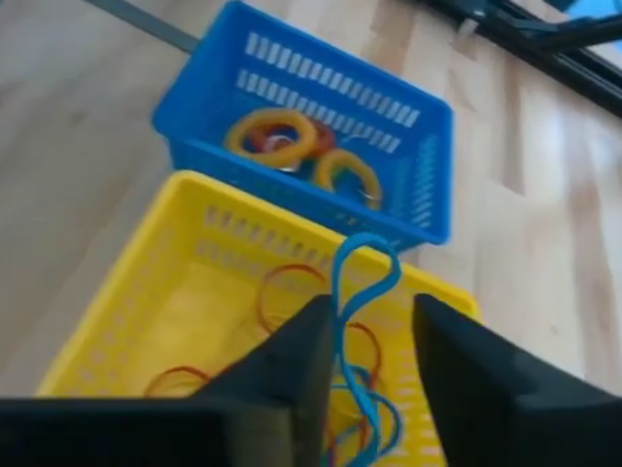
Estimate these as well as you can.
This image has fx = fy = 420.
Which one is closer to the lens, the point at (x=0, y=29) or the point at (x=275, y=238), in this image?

The point at (x=275, y=238).

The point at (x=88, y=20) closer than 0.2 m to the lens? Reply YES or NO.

NO.

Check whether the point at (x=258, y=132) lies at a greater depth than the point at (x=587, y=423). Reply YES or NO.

YES.

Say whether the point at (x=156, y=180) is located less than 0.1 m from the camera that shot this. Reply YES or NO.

NO.

